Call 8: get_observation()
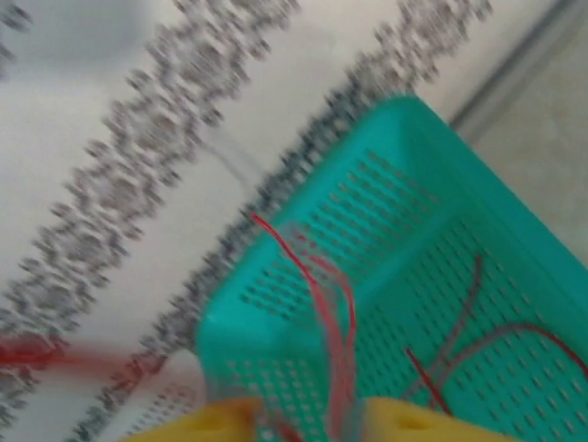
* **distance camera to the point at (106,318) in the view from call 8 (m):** 0.467
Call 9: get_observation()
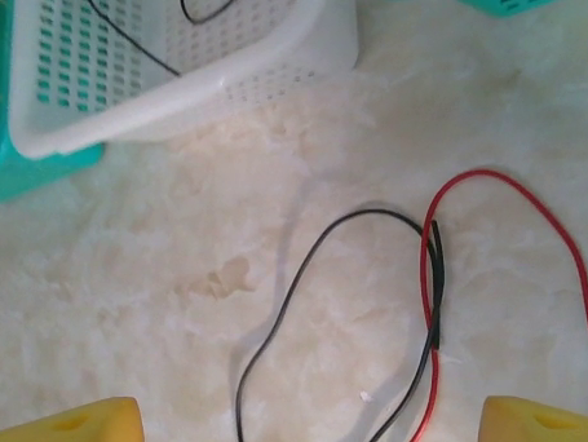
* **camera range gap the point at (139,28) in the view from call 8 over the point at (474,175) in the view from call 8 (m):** 0.045
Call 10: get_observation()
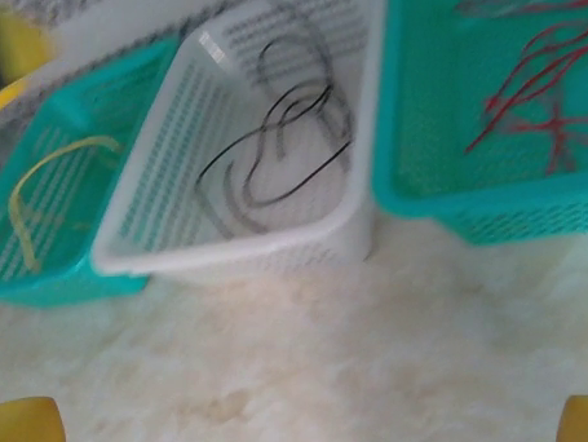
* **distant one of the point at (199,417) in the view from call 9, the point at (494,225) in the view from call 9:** point at (199,417) in the view from call 9
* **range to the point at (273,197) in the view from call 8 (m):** 0.440
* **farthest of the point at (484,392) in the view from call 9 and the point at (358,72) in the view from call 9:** point at (358,72) in the view from call 9
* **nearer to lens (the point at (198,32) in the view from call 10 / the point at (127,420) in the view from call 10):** point at (127,420) in the view from call 10
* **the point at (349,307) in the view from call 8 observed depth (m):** 0.438
